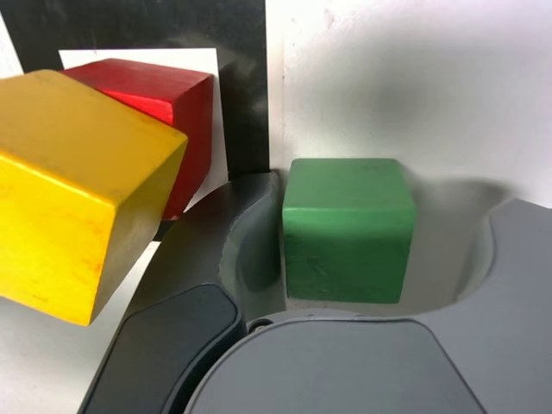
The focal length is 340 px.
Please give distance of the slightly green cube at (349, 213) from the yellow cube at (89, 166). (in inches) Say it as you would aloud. Three inches.
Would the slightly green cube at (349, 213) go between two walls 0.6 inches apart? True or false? False.
